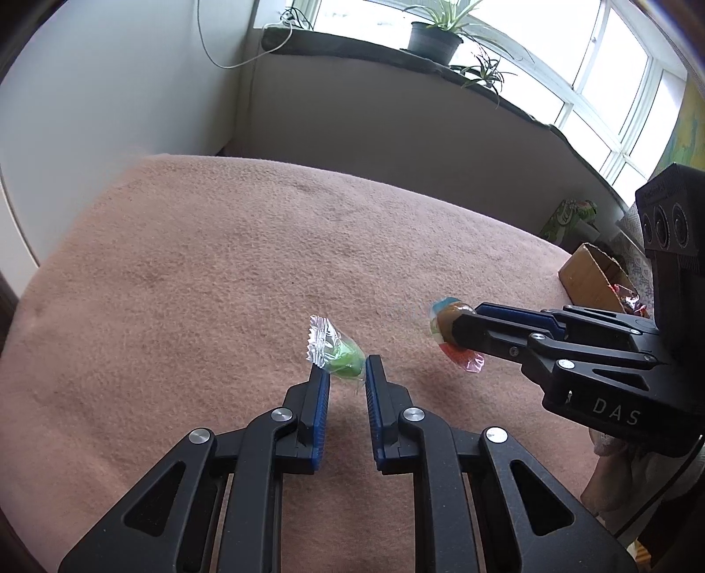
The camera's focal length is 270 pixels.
Between pixel x=563, y=310 and the pink blanket @ x=198, y=264, the distance is ten inches.
The distance between the camera and pixel x=527, y=446 comes out to five inches.
Pixel x=134, y=299 sits five inches from the camera.
Pixel x=551, y=181 sits twenty-seven inches from the camera.
